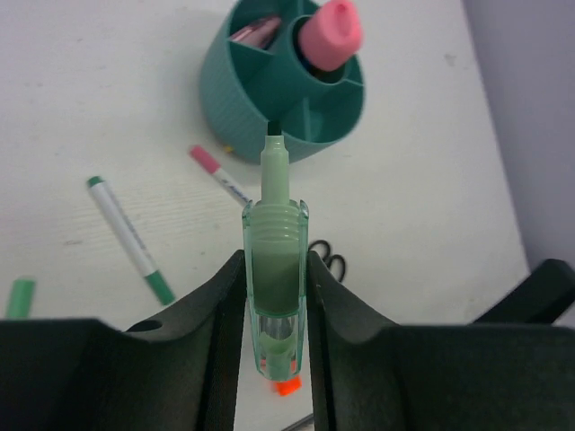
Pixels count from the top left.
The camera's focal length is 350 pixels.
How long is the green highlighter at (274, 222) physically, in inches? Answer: 4.6 in
